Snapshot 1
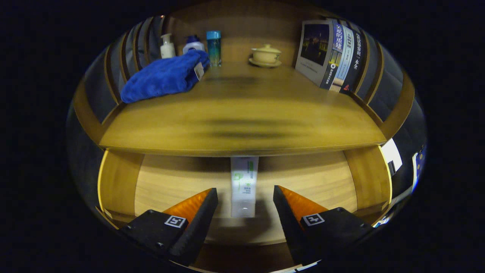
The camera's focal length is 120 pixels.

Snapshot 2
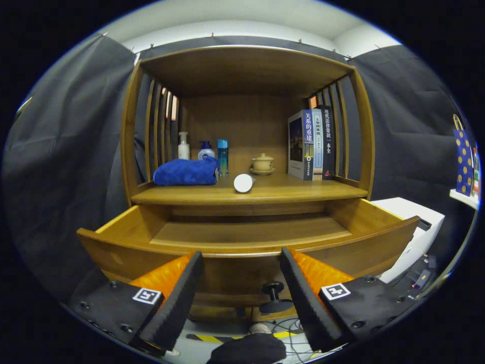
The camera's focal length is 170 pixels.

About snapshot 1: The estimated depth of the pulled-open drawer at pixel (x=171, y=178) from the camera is 0.206 m.
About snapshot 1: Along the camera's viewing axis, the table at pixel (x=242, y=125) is 0.136 m out.
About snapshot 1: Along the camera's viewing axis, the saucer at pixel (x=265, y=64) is 0.265 m out.
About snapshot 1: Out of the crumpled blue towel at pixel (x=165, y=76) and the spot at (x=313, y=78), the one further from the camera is the spot at (x=313, y=78).
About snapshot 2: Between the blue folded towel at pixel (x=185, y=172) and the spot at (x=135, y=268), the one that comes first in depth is the spot at (x=135, y=268).
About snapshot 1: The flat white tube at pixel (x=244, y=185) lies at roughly 0.188 m from the camera.
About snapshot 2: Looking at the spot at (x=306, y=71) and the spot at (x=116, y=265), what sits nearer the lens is the spot at (x=116, y=265).
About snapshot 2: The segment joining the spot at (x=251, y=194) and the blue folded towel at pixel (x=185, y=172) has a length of 0.196 m.
